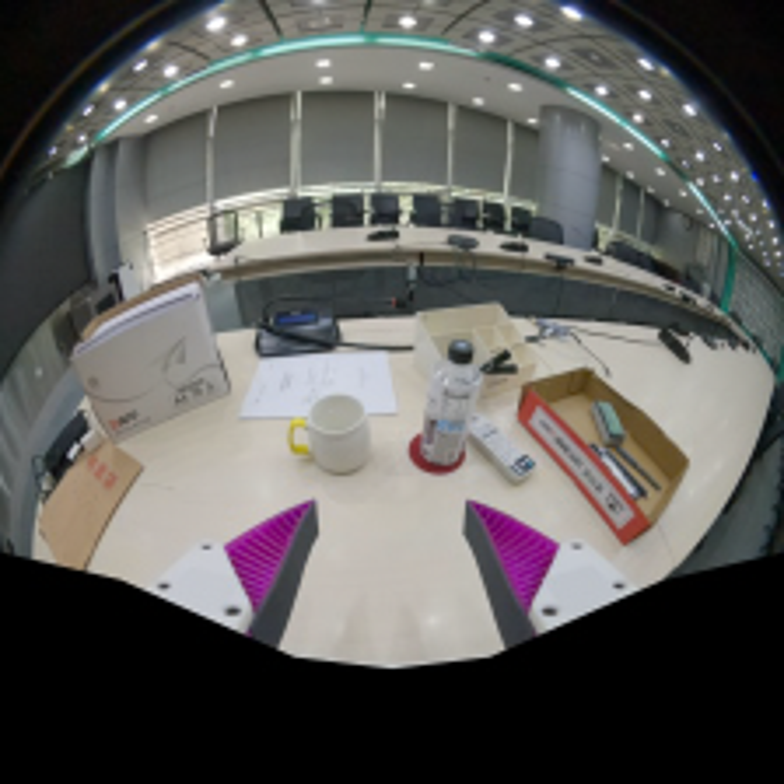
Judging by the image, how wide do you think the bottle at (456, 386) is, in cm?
About 6.2 cm, judging by the image.
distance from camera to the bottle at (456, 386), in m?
Somewhere near 0.356 m.
